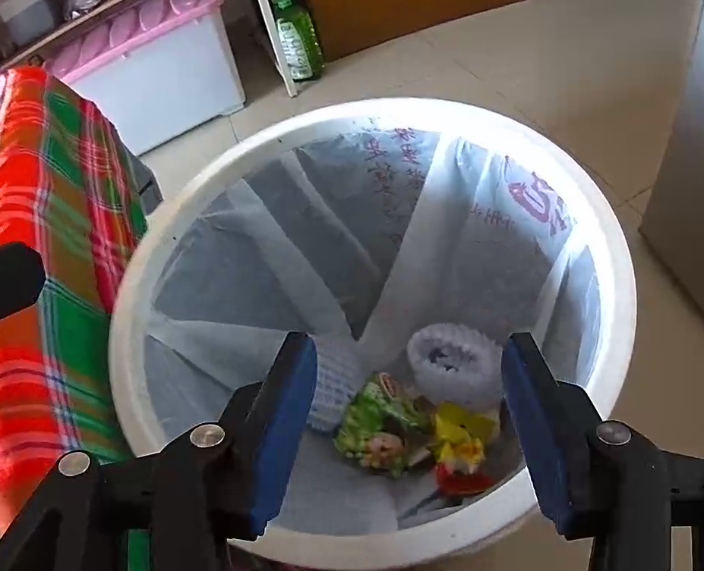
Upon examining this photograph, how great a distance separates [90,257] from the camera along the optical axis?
0.272 meters

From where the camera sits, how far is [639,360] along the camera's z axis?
57.2 cm

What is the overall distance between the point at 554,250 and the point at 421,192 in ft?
0.301

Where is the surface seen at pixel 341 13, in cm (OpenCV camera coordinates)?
(-4.3, -70.4, 107.3)

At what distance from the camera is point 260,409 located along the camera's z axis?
9.1cm

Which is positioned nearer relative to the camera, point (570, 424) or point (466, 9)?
point (570, 424)

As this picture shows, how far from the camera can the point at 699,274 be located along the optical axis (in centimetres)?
53.2

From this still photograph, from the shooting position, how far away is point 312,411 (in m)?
0.312

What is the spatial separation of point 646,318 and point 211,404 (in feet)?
2.055

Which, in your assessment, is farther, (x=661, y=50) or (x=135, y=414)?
(x=661, y=50)

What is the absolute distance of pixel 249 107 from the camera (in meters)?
1.117

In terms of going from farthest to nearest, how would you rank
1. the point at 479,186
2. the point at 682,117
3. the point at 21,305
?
the point at 682,117 > the point at 479,186 > the point at 21,305

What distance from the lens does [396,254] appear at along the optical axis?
1.081 ft

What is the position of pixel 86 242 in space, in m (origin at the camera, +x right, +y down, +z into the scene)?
(-0.179, -0.024, 0.278)

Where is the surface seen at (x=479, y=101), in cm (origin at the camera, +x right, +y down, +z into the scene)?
(28.5, -41.5, 97.1)

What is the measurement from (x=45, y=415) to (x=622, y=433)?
18.7 centimetres

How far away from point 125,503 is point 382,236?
0.271 m

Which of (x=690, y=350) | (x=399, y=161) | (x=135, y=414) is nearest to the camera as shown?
(x=135, y=414)

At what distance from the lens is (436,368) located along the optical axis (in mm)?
283

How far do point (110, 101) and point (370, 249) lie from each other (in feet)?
3.076

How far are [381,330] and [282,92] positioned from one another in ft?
3.117

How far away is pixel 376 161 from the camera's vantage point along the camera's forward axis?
0.920 feet

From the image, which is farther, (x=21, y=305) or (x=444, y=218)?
(x=444, y=218)
